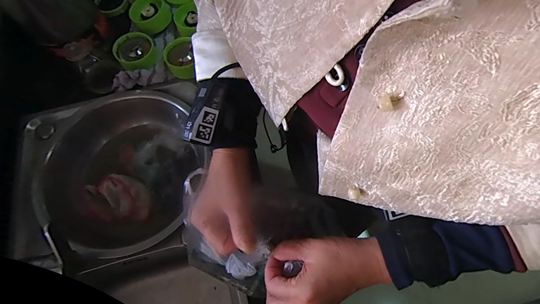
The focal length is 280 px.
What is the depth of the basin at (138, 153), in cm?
57.4
